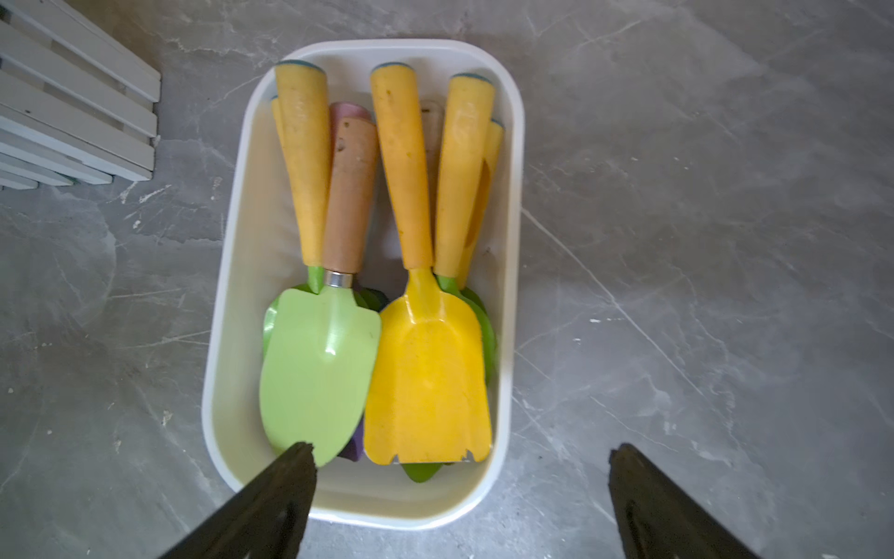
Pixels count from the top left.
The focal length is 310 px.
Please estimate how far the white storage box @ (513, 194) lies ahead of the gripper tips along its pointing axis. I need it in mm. around 111 mm
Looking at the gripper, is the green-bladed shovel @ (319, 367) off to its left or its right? left
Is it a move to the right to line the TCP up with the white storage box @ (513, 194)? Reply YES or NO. YES
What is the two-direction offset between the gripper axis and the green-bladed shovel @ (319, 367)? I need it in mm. 82 mm to the left, 41 mm down
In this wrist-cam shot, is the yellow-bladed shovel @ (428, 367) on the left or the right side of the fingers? left
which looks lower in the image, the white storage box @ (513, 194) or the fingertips the fingertips
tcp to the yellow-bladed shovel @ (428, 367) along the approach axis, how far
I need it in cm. around 7.9 cm
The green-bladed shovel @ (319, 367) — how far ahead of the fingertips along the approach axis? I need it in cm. around 8.5 cm
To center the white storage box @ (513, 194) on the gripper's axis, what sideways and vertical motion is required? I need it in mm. 32 mm to the right, 50 mm up
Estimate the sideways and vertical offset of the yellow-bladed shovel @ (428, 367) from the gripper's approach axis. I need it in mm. 15 mm to the left, 35 mm down
